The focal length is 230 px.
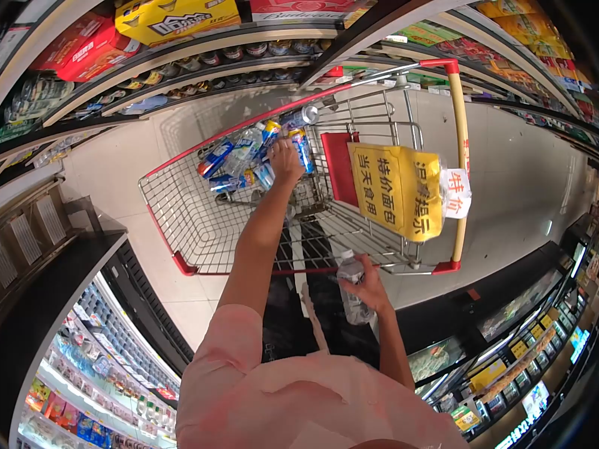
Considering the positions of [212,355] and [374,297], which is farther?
[374,297]

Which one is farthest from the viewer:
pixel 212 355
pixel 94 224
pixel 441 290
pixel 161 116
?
pixel 441 290

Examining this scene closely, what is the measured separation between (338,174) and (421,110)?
3.429ft

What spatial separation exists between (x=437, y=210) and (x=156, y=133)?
1.40 metres

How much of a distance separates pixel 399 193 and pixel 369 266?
188 mm

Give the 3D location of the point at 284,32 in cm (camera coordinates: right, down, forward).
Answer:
(-2.2, -41.8, 37.0)

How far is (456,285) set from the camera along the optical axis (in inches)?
77.17

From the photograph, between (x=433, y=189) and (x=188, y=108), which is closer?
(x=433, y=189)

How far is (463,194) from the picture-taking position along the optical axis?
368 millimetres

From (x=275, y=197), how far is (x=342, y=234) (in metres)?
0.33

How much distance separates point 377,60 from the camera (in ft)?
2.37

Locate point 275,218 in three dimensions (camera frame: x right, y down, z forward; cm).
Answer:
(-4.9, -1.2, 47.0)

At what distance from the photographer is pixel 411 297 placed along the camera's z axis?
78.57 inches

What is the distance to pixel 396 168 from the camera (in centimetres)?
44.5

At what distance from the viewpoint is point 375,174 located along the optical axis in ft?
1.69

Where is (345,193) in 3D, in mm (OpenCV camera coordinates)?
(142, -95, 699)

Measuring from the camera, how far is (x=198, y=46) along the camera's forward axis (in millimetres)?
359

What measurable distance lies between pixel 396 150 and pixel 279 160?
1.120 feet

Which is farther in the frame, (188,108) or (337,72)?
(188,108)

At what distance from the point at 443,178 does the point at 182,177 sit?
2.673 ft

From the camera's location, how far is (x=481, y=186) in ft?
5.42

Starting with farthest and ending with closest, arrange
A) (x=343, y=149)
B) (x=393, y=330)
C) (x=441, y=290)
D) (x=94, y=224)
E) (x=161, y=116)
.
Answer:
(x=441, y=290) > (x=94, y=224) > (x=161, y=116) > (x=343, y=149) > (x=393, y=330)

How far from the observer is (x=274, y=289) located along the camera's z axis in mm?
692
